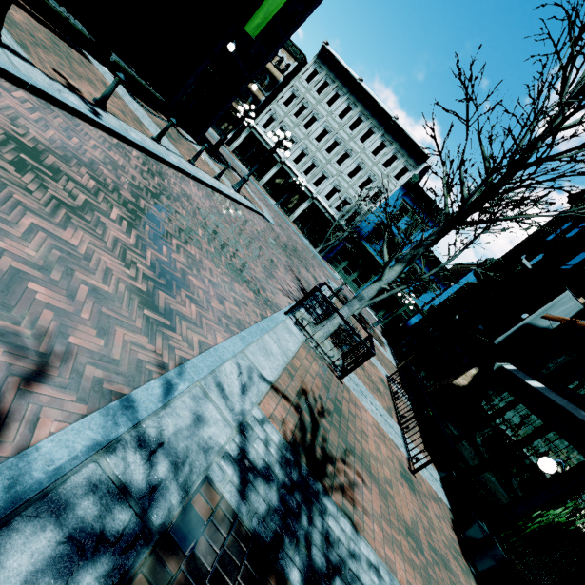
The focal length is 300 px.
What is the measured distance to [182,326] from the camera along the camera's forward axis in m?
3.86

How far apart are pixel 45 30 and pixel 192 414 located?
10.9m

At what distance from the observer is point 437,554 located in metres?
4.89

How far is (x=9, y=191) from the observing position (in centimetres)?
310

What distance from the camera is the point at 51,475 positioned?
166cm

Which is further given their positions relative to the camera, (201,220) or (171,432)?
(201,220)

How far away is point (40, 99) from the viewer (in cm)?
515

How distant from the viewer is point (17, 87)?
4.79 meters

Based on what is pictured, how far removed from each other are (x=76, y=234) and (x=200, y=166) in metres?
9.56

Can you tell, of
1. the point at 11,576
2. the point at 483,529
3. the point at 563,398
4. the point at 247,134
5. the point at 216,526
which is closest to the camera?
the point at 11,576

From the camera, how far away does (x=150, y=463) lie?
2.16 meters

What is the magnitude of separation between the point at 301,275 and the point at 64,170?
10.3m

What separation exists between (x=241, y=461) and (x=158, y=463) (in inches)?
35.2

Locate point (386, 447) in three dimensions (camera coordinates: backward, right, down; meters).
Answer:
(-6.49, 2.00, 3.30)

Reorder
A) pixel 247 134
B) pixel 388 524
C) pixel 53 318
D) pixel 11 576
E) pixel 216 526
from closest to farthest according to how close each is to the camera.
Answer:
pixel 11 576 < pixel 216 526 < pixel 53 318 < pixel 388 524 < pixel 247 134

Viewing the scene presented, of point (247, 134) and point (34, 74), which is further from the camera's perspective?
point (247, 134)

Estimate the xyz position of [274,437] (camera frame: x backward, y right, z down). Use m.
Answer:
(-3.54, -0.21, 1.69)

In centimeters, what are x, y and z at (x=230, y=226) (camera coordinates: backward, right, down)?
(-963, -197, -208)

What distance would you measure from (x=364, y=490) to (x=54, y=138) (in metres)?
7.02

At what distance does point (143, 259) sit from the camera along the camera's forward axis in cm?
423

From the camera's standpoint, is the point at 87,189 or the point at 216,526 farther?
the point at 87,189

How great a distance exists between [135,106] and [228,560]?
12.4 meters

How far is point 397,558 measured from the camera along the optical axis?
12.7 ft
